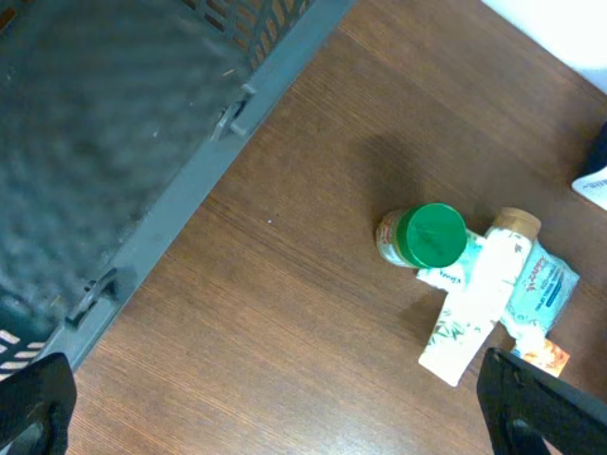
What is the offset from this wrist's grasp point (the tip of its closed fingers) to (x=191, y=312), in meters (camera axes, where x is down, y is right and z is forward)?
(0.059, -0.116, 0.345)

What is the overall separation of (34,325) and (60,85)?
0.791 feet

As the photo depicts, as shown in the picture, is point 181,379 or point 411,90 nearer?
point 181,379

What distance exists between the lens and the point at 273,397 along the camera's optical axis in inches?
17.90

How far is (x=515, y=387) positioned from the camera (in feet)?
0.273

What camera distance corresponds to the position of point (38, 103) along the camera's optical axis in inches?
15.46

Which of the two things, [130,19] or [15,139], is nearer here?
[15,139]

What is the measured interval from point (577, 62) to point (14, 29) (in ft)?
2.181

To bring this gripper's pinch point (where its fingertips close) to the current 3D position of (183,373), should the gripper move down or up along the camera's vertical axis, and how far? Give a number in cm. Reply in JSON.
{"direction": "down", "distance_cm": 12.4}

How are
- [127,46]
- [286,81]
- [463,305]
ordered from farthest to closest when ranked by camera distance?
[463,305], [127,46], [286,81]

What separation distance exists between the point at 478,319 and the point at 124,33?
490mm

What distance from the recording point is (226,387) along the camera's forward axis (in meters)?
0.444

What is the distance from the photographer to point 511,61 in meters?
0.546

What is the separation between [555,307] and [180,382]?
0.437 metres

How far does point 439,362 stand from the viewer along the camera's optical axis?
1.527ft

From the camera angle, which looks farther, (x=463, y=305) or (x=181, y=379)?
(x=463, y=305)

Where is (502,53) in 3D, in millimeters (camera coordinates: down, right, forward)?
(-225, 257, 544)

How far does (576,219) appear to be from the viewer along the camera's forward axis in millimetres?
553

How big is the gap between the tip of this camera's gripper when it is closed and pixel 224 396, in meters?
0.388

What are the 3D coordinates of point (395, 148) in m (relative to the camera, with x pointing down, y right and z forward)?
(-0.095, 0.109, 0.503)

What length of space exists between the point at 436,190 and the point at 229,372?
325 mm

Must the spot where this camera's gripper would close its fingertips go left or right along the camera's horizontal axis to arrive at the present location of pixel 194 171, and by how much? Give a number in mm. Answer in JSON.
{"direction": "left", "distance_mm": 44}

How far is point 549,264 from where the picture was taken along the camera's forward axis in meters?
0.498

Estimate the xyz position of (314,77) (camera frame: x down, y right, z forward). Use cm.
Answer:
(-17.6, 1.2, 48.5)

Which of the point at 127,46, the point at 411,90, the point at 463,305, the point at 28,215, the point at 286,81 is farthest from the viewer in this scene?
the point at 411,90

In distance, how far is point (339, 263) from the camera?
47.9 cm

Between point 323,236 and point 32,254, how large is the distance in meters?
0.302
